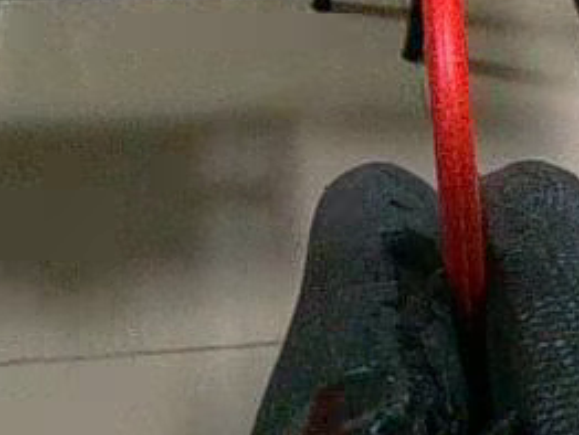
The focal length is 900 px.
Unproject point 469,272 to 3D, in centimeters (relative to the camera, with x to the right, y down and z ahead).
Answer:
(1.5, 0.5, 7.3)

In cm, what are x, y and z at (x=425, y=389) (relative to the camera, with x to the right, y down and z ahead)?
(0.9, 1.2, 6.2)

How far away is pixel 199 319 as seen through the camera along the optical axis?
95.4 centimetres

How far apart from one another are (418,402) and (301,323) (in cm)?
1.4

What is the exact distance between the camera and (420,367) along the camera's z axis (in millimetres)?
63

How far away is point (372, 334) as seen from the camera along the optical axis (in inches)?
2.53

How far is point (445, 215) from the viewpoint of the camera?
0.074 metres

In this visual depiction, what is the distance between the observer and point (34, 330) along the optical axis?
948 millimetres

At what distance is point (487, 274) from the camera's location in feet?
0.242

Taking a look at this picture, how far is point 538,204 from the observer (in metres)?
0.078

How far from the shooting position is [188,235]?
101.0cm

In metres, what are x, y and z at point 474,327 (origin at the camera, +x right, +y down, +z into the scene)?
(0.015, 0.009, 0.072)

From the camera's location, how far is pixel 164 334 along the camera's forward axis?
3.102 ft
